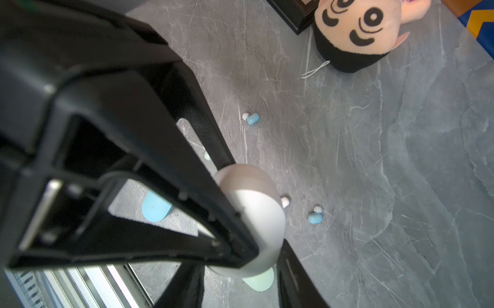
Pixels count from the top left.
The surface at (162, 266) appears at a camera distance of 0.268 m.
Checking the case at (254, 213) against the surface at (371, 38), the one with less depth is the case at (254, 213).
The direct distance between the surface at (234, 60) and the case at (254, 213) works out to 0.290 m.
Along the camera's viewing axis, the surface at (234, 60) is 0.306 m out.
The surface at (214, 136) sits 0.087 m from the camera.
